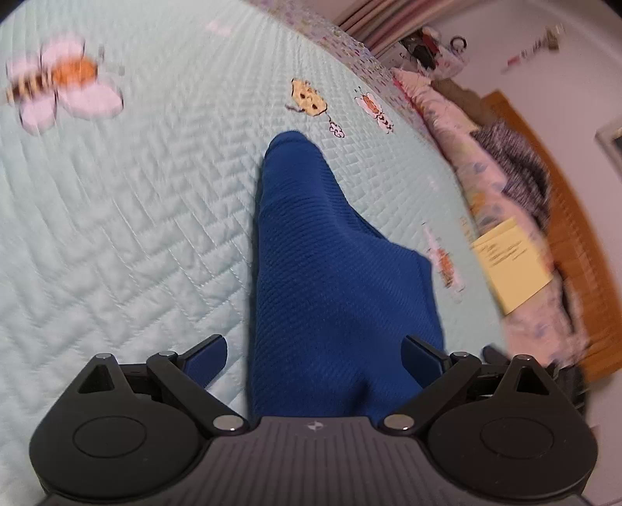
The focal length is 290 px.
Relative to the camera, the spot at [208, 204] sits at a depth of 19 cm.
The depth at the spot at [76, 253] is 12 cm.
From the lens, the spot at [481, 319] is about 52 cm away.
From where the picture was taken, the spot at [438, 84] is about 115 cm away.
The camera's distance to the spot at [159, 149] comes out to 18 cm.
